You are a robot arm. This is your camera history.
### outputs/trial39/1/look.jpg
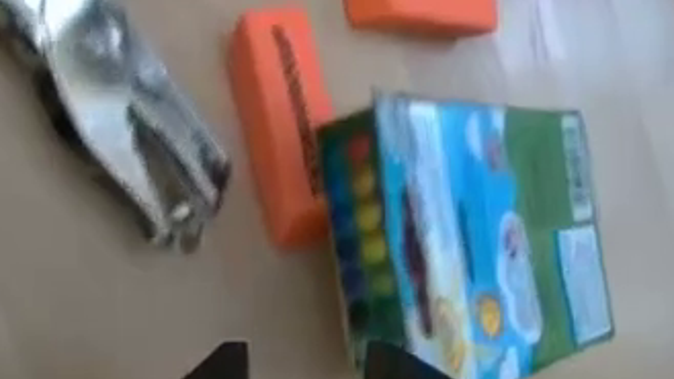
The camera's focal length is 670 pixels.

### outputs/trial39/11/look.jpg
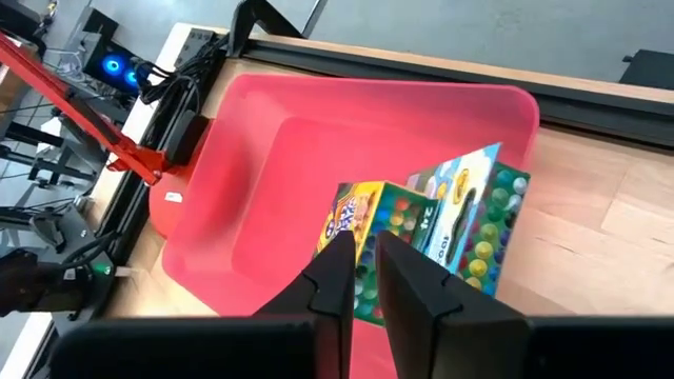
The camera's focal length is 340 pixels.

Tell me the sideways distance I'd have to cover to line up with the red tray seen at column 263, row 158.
left by 8.5 centimetres
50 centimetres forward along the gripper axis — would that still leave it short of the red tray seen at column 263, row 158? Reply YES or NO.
NO
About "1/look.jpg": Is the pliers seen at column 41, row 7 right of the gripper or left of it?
left
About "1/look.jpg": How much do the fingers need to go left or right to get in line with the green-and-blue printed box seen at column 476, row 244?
right by 4.4 centimetres
